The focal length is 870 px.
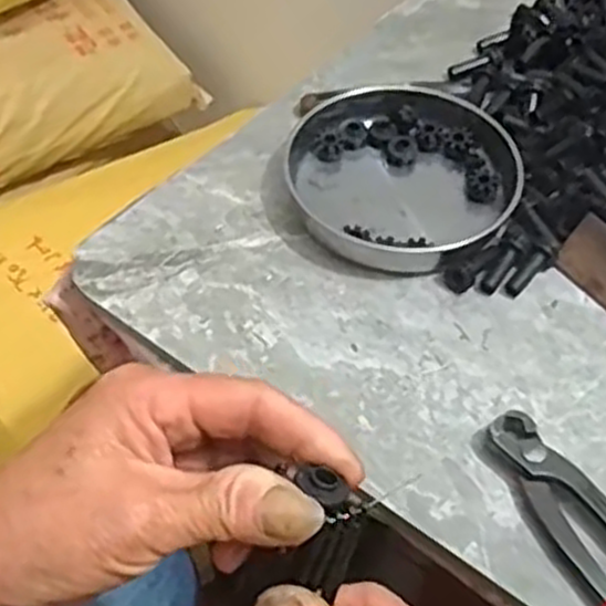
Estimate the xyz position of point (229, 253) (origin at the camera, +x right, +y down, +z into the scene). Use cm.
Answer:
(-4.3, -2.9, 52.2)

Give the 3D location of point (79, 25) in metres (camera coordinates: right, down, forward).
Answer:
(-0.317, -0.393, 1.301)

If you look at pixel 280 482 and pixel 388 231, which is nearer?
pixel 280 482

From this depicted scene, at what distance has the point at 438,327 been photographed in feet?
1.605

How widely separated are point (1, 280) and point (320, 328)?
0.713 meters

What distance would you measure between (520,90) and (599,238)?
0.481ft

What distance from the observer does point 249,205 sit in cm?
54.9

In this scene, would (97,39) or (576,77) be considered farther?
(97,39)

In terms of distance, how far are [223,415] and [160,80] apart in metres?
1.109

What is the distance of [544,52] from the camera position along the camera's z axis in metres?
0.621

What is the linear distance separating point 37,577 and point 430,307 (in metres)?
0.291

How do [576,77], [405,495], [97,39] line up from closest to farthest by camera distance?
[405,495], [576,77], [97,39]

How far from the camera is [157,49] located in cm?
133.3

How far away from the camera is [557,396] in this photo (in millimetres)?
461

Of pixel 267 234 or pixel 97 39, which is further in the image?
pixel 97 39

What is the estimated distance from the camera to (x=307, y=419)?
11.52 inches

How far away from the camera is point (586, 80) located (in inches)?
23.35

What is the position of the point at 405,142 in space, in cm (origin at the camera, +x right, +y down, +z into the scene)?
(6.7, -10.4, 57.3)

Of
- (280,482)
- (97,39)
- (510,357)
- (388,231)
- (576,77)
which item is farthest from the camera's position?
(97,39)

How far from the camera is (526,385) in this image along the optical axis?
1.525 ft

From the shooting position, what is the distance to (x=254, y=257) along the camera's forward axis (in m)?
0.522

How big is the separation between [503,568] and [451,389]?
0.103 meters

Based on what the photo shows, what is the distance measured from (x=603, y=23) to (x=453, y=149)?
17.2 cm
